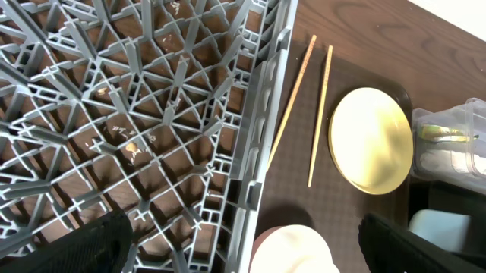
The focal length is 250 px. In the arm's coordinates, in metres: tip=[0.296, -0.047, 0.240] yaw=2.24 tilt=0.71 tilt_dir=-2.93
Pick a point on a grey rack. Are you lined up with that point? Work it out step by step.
Grey rack: at (38, 82)
Going straight down, the gripper lands at: (176, 191)
Gap right in the picture ≈ -0.162 m
Gap up in the picture ≈ 0.123 m
Picture right, in the arm's axes = (cos(yaw), sin(yaw)) = (cos(2.24), sin(2.24)) = (-0.620, 0.784)
Picture up, in the arm's axes = (-sin(yaw), cos(yaw)) = (-0.784, -0.620)
Move = gap right × picture right + gap up × picture up = -0.162 × (-0.620, 0.784) + 0.123 × (-0.784, -0.620) = (0.004, -0.203) m
New position = tip + move = (0.296, -0.047) + (0.004, -0.203) = (0.300, -0.250) m
Distance to move = √(0.004² + (-0.203)²) = 0.203 m
Lined up (within 0.02 m)? 0.203 ≥ 0.02, so no
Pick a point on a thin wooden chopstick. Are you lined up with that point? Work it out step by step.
Thin wooden chopstick: at (329, 49)
Going straight down, the gripper lands at: (176, 191)
Gap right in the picture ≈ 0.237 m
Gap up in the picture ≈ 0.237 m
Picture right, in the arm's axes = (cos(yaw), sin(yaw)) = (cos(2.24), sin(2.24)) = (-0.620, 0.784)
Picture up, in the arm's axes = (-sin(yaw), cos(yaw)) = (-0.784, -0.620)
Move = gap right × picture right + gap up × picture up = 0.237 × (-0.620, 0.784) + 0.237 × (-0.784, -0.620) = (-0.333, 0.039) m
New position = tip + move = (0.296, -0.047) + (-0.333, 0.039) = (-0.037, -0.008) m
Distance to move = √((-0.333)² + 0.039²) = 0.335 m
Lined up (within 0.02 m)? 0.335 ≥ 0.02, so no
